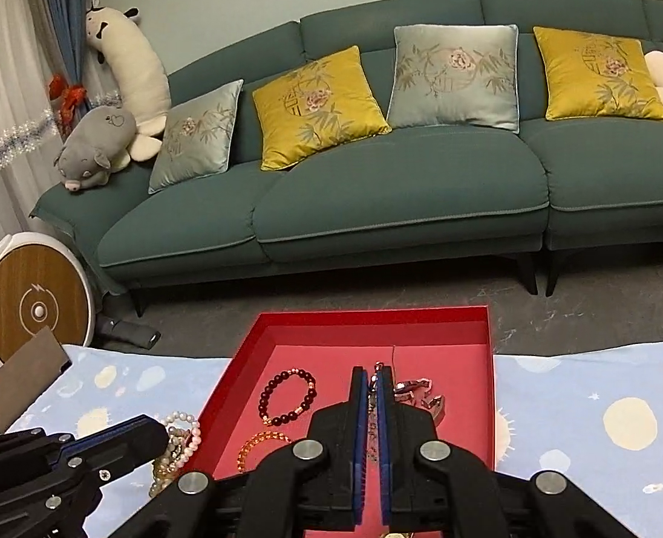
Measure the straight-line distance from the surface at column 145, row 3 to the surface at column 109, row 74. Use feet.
1.4ft.
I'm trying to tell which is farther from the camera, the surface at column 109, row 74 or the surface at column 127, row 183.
The surface at column 109, row 74.
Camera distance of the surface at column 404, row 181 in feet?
2.7ft.
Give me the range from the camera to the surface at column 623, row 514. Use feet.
0.5ft.
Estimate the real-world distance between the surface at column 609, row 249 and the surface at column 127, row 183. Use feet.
5.8ft.
